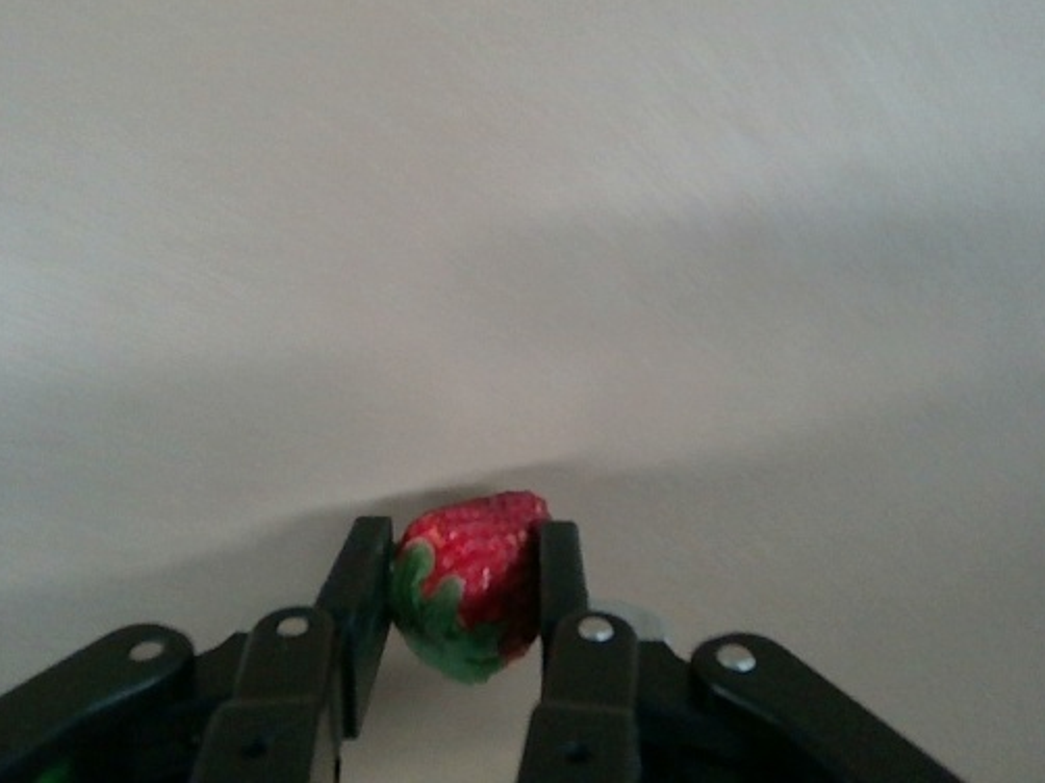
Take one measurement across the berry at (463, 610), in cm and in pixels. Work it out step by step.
True size ≈ 3.2 cm
Opposite edges: (458, 679), (472, 501)
Apparent size = √((472 - 458)² + (679 - 501)²) = 179 px
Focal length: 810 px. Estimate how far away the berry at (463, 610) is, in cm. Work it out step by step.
Depth = focal length · true size / apparent size = 810 · 3.2 / 179 = 14.5 cm
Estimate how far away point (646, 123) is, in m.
0.190
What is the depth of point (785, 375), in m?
0.194
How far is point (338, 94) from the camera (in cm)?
18.3
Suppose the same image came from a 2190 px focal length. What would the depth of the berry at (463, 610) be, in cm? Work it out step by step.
Depth = focal length · true size / apparent size = 2190 · 3.2 / 179 = 39.2 cm
